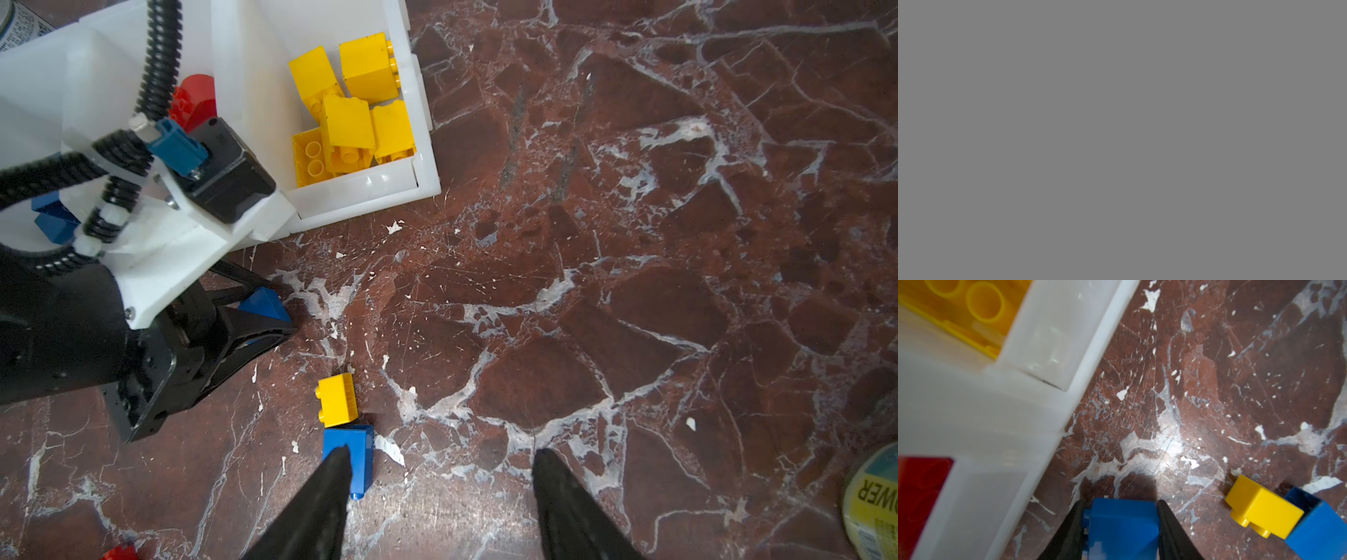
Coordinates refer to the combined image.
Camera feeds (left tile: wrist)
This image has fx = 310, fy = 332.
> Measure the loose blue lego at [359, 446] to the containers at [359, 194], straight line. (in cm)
Approximately 17 cm.
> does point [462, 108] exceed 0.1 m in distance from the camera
yes
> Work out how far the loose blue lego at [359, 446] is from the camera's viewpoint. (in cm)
Estimated at 22 cm.
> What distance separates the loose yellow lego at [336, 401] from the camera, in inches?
The loose yellow lego at [336, 401] sits about 9 in away.
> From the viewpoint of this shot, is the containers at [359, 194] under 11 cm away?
no
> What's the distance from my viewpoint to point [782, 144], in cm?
Its depth is about 23 cm.
